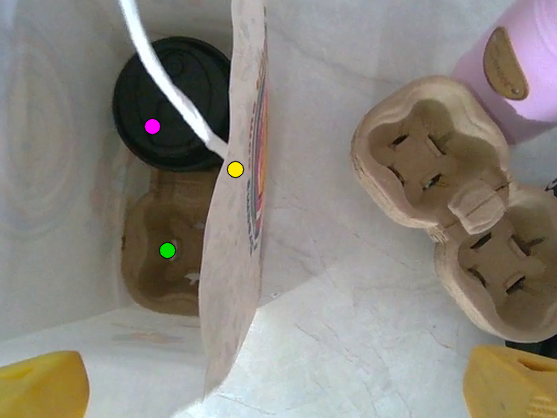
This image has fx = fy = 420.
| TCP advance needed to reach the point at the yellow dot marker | 59mm |
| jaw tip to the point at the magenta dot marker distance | 209mm |
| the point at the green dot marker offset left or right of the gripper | Left by 91mm |
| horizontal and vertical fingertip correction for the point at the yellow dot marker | Left by 12mm and up by 25mm |
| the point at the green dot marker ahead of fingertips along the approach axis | 255mm |
